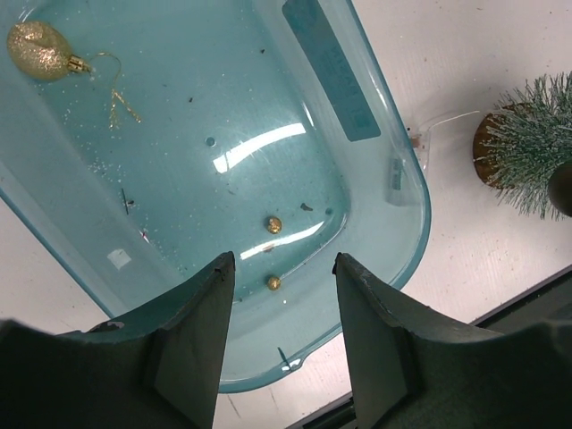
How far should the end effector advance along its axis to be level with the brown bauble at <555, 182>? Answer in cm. The brown bauble at <555, 182> is 10.6 cm ahead.
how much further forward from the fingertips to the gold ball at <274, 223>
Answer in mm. The gold ball at <274, 223>: 126 mm.
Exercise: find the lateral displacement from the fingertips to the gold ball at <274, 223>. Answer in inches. Around 0.4 in to the left.
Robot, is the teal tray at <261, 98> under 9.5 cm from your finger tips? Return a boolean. False
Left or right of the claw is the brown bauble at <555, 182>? For the brown bauble at <555, 182>, it's right.
